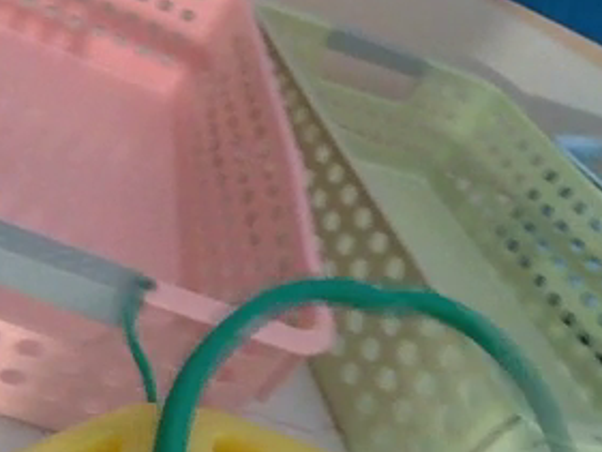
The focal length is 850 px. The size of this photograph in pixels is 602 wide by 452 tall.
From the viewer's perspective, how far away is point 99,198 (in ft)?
1.268

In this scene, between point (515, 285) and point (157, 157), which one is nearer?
point (157, 157)

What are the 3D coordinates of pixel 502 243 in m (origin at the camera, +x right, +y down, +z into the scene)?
(0.124, 0.009, 0.561)

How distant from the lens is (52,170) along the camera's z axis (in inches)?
15.08

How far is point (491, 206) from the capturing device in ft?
1.875

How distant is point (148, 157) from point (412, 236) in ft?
0.592

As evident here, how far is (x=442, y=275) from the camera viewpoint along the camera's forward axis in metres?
0.518

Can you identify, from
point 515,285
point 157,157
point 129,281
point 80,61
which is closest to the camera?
point 129,281

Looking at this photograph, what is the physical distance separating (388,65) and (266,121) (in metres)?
0.186

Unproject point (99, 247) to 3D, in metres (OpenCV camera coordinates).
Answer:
(-0.087, 0.009, 0.361)

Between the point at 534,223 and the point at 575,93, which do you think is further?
the point at 575,93

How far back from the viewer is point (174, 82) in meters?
0.494

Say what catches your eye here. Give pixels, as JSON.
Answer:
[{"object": "green cable", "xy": [211, 343]}]

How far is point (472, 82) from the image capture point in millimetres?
571

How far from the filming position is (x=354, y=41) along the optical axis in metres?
0.514

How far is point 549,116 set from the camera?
0.690 metres

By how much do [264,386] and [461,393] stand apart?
0.077 meters

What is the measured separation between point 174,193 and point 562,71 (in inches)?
14.50
